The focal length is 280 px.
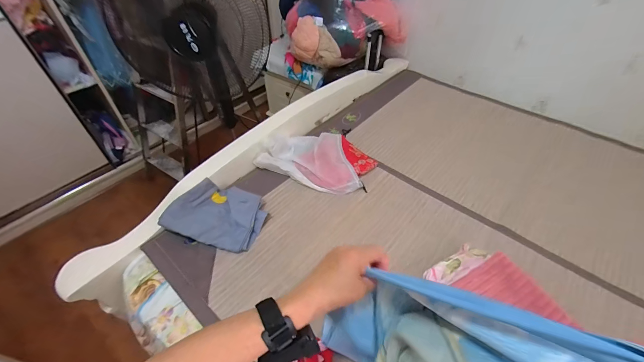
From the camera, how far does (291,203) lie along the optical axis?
3.012 feet

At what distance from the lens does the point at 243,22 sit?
83.5 cm

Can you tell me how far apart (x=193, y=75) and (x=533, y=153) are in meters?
1.664

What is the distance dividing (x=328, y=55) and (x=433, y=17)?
0.591 metres

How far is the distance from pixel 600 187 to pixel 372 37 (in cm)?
108.7

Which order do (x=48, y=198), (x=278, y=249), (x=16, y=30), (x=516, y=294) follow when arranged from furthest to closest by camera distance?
1. (x=48, y=198)
2. (x=16, y=30)
3. (x=278, y=249)
4. (x=516, y=294)

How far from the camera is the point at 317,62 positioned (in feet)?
4.948

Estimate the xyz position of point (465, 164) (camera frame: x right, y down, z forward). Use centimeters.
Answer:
(52.1, -5.9, 103.1)

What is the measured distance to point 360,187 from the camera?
3.118 ft

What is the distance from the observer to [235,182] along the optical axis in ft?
3.154

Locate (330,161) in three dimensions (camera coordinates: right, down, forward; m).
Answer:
(0.030, -0.066, 0.978)

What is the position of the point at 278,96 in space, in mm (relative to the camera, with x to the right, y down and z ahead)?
(-295, -567, 1916)

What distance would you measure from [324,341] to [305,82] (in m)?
1.324

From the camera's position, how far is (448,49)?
1523mm

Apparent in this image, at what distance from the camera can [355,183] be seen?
0.934 metres

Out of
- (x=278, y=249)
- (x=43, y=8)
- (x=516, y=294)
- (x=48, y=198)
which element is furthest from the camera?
(x=48, y=198)

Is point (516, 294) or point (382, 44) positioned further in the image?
point (382, 44)

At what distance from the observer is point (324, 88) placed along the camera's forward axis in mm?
1219

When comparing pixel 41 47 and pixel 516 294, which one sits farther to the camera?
pixel 41 47

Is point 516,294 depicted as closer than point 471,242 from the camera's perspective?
Yes

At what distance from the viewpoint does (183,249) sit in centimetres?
78.9

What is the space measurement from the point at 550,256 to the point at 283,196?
79.4cm

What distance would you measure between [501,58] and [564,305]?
3.842 feet
